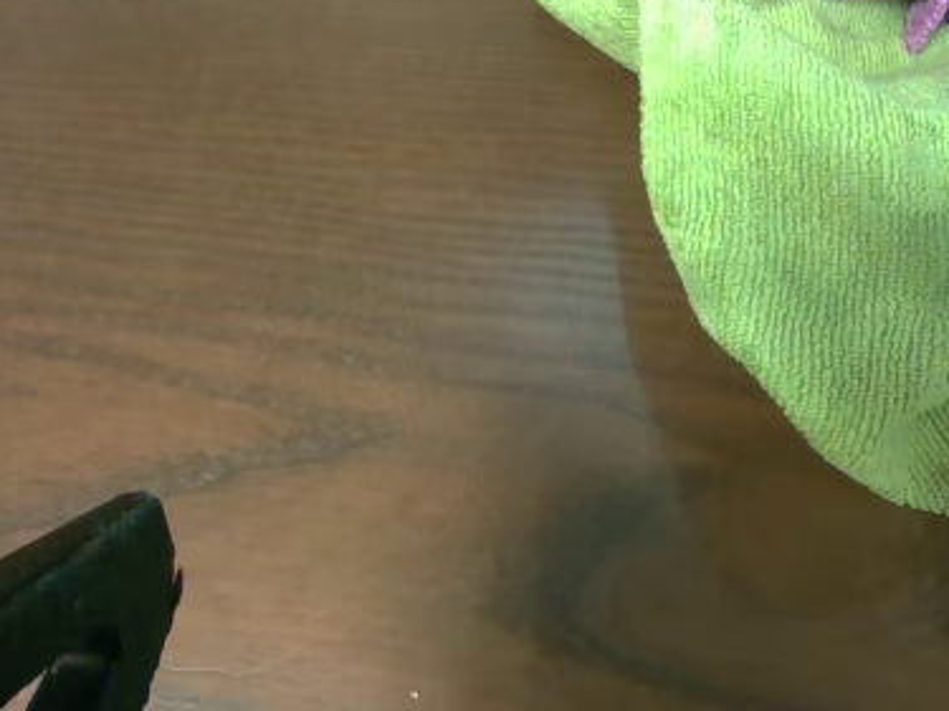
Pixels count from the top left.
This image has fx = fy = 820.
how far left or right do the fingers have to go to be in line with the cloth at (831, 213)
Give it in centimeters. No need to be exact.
Roughly 5 cm to the right for the cloth at (831, 213).
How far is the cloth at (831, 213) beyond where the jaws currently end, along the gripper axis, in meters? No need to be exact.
The cloth at (831, 213) is 0.08 m ahead.
